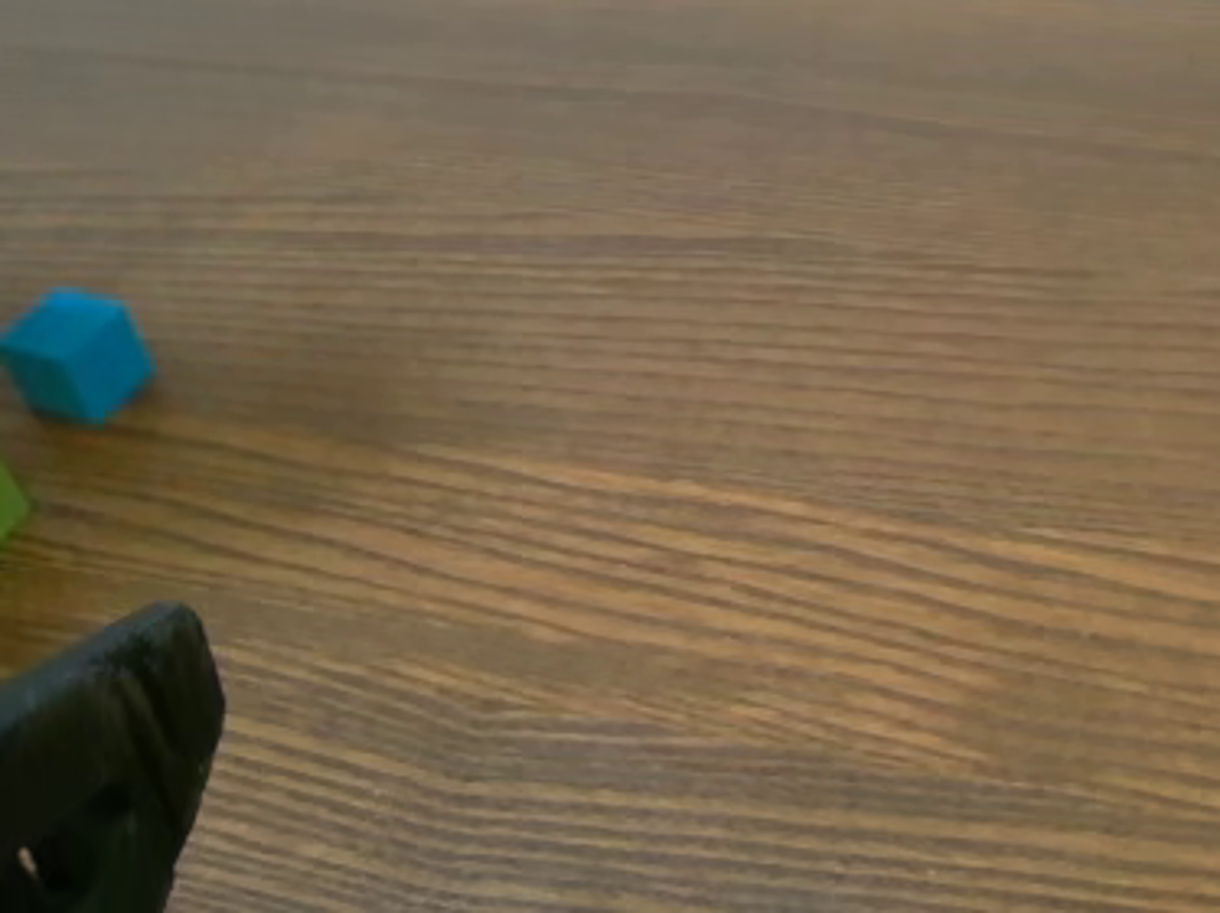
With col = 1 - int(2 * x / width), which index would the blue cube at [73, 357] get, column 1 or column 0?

column 1

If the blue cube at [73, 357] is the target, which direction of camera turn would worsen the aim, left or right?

right

